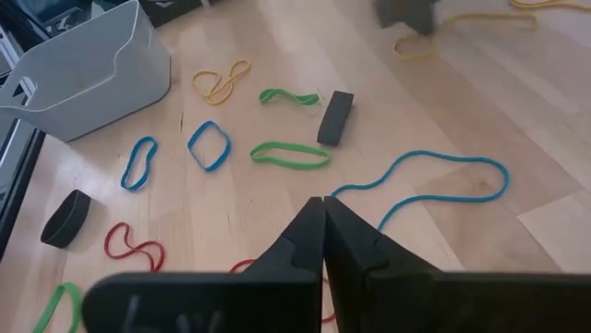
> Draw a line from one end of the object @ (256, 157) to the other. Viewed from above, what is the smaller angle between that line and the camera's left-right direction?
23 degrees
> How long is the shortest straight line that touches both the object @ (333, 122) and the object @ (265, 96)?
1 in
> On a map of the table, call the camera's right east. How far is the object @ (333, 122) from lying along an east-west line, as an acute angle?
67 degrees
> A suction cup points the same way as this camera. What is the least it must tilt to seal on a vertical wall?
52 degrees
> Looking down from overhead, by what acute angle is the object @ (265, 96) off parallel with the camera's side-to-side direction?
19 degrees
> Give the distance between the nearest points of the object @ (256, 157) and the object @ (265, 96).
2 in
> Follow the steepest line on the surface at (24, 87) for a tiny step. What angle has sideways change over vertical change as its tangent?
4 degrees
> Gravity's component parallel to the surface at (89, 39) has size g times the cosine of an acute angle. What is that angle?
2 degrees
